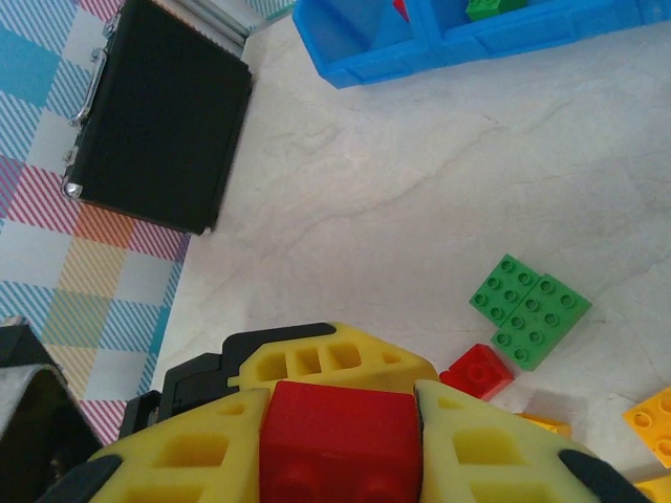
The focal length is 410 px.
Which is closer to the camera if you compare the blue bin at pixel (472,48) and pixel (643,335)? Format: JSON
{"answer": "pixel (643,335)"}
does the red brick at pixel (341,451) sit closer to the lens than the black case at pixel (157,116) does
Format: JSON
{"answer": true}
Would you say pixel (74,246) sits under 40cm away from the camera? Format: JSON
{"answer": false}
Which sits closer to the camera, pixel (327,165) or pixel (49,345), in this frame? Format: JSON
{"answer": "pixel (327,165)"}
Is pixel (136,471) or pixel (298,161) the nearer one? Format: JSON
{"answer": "pixel (136,471)"}
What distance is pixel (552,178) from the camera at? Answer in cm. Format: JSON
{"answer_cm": 32.1}
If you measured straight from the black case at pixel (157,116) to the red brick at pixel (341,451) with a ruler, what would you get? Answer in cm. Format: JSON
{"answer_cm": 61.1}
